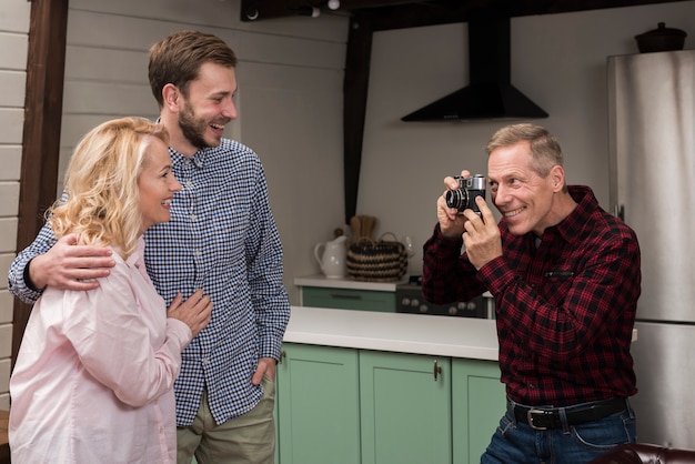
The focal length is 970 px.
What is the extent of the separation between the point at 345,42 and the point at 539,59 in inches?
52.2

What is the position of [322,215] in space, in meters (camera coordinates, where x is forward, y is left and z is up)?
(6.29, 0.16, 0.10)

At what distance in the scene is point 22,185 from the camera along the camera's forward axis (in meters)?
3.94

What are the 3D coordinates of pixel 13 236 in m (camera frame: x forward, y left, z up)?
(3.96, 1.37, -0.02)

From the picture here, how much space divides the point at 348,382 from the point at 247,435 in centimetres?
131

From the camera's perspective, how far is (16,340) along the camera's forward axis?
3.99 meters

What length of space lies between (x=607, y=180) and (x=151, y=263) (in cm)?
396

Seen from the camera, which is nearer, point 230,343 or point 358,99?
point 230,343

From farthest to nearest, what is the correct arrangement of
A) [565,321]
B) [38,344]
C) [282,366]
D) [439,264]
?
[282,366] → [439,264] → [565,321] → [38,344]

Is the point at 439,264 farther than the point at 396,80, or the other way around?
the point at 396,80

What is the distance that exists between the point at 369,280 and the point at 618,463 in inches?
152

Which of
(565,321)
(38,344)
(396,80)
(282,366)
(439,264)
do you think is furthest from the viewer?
(396,80)

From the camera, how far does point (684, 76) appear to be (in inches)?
175

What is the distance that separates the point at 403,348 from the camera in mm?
3371

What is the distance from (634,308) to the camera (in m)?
2.31

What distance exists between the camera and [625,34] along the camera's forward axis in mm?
5477

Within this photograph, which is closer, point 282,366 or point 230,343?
point 230,343

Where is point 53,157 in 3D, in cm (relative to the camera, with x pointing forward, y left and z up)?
(396, 120, 31)

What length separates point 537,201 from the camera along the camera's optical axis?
7.58 ft

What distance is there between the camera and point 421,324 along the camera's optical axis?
375 cm

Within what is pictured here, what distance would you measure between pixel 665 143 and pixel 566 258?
240cm

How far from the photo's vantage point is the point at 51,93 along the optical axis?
3.91m

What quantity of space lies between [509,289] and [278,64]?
388 cm
